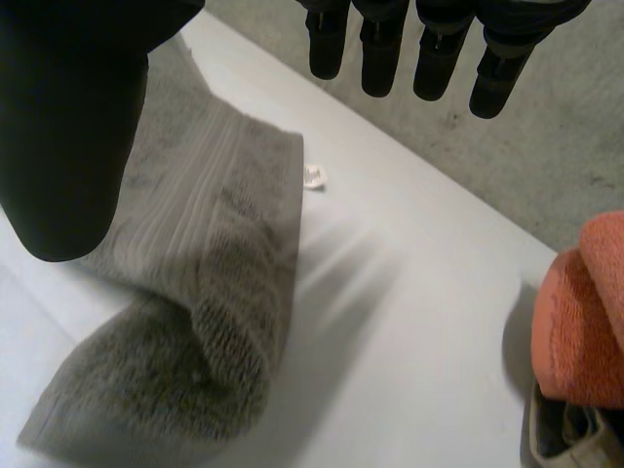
The scene depth at point (89, 415) is 0.140 m.
The range from the camera to point (59, 321) is 0.168 m.
Looking through the camera, point (341, 257) is about 0.299 m away.
Given point (302, 226) and point (29, 405), the farther one from the lens is point (302, 226).
From the viewpoint of this photo, point (73, 353) is 0.158 m away.
The depth of point (379, 287) is 0.291 m.
